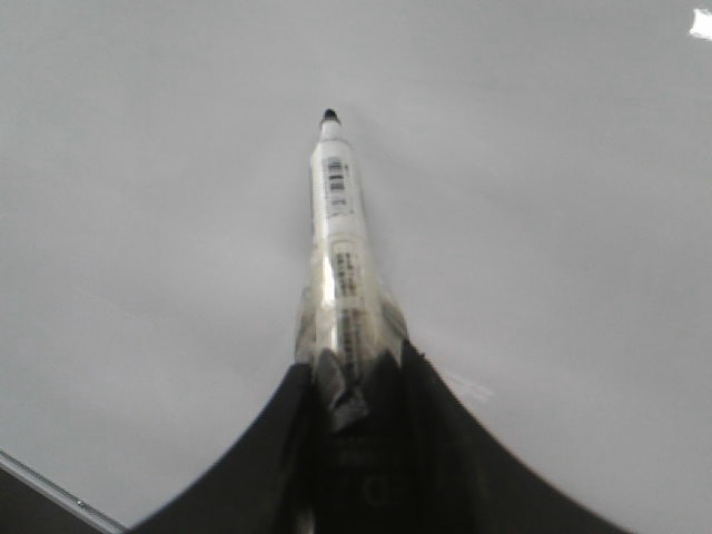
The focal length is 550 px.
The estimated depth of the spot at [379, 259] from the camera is 22 cm.
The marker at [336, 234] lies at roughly 16 cm from the camera.
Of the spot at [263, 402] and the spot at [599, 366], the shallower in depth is the spot at [599, 366].
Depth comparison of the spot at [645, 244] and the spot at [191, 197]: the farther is the spot at [191, 197].
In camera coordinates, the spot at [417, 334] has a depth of 23 cm.
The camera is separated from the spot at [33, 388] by 36 cm.
